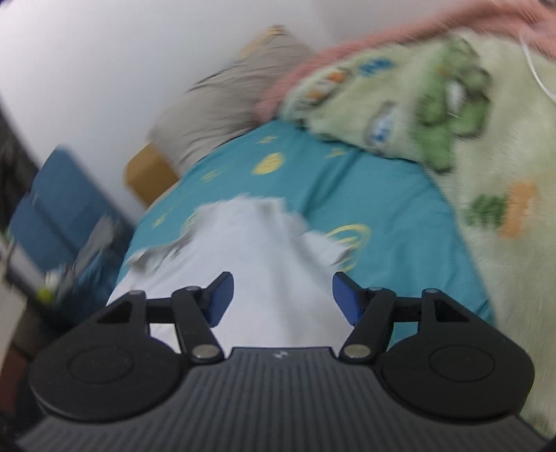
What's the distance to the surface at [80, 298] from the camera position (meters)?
Around 0.774 meters.
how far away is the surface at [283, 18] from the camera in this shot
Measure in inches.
Around 33.8 inches.
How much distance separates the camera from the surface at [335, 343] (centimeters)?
Around 18.4 centimeters.
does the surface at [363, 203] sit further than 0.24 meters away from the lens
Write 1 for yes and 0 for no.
1
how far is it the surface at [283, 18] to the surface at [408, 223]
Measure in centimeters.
Around 103.2 centimeters.
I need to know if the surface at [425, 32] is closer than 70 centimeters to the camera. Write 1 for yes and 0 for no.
1
